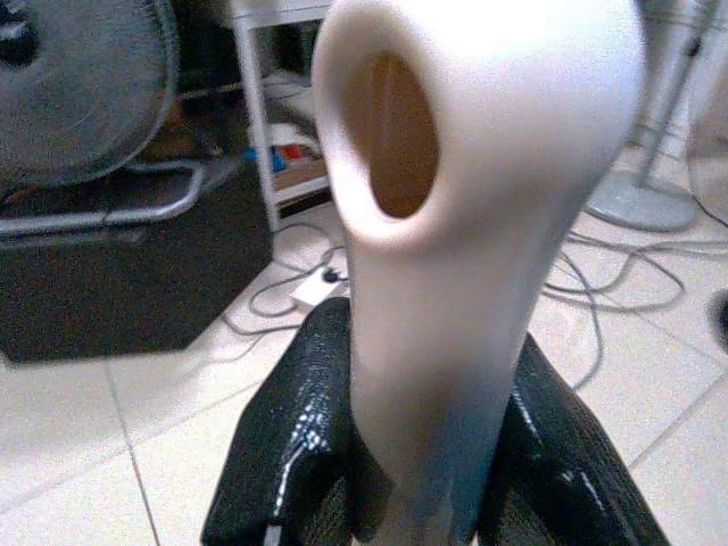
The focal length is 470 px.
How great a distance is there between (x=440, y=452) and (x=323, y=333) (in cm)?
2.4

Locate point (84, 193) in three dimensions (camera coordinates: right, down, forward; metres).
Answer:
(-0.524, -0.145, 0.854)

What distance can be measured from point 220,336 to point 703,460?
919mm

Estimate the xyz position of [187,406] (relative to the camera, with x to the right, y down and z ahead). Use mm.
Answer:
(-333, 247, 850)

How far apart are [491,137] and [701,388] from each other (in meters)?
1.068

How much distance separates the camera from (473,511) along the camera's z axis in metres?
0.064

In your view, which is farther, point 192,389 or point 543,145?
point 192,389

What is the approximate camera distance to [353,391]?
6.1 cm

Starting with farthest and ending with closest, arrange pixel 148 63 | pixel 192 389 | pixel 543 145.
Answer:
pixel 192 389 > pixel 148 63 > pixel 543 145

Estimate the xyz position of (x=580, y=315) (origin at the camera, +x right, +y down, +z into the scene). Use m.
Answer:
(0.472, 0.096, 1.030)

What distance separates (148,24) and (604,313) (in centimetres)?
103.8

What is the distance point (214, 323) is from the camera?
101.1 cm

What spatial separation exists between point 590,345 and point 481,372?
40.29 inches

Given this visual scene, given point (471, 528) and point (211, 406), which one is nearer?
point (471, 528)

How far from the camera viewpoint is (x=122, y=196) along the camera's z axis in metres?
0.848

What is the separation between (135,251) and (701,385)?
108.2cm

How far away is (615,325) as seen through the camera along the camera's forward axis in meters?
1.006

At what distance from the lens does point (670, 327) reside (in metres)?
1.005

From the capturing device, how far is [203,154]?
1032mm

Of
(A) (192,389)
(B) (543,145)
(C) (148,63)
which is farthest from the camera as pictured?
(A) (192,389)

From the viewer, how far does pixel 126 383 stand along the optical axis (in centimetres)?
88.6

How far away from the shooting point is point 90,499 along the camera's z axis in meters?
0.724

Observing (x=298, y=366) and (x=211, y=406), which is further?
(x=211, y=406)
